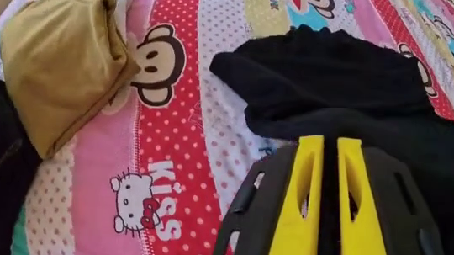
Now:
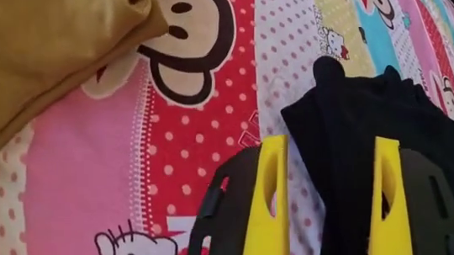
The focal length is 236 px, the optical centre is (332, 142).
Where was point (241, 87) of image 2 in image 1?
[190, 89]
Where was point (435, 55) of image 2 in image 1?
[386, 27]
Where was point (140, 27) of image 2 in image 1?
[123, 70]
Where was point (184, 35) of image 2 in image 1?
[155, 70]
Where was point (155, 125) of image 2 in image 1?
[142, 121]
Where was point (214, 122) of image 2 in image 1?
[174, 112]
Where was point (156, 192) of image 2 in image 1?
[143, 153]
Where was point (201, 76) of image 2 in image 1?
[166, 89]
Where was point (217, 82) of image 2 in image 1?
[175, 91]
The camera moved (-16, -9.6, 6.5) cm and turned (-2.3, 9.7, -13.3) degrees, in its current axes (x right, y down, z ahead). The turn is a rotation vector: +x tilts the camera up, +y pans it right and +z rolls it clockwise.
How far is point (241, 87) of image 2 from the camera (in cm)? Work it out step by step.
In image 1: (190, 89)
Lens distortion: too large to triangulate
Depth by eye ≈ 21.6 cm
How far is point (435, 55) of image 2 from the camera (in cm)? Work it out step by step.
In image 1: (386, 27)
Lens distortion: too large to triangulate
Depth by eye ≈ 61.2 cm
